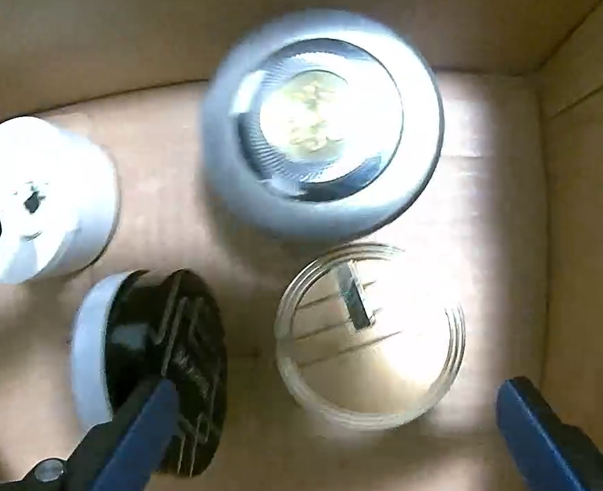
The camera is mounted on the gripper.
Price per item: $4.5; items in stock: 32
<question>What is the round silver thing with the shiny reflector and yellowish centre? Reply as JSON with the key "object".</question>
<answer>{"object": "puck light"}</answer>
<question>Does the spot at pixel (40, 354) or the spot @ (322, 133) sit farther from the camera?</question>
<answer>spot at pixel (40, 354)</answer>
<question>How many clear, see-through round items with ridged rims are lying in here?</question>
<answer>Just one</answer>
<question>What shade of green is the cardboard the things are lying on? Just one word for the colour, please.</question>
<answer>Brown</answer>
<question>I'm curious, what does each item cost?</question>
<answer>Each item costs $4.5.</answer>
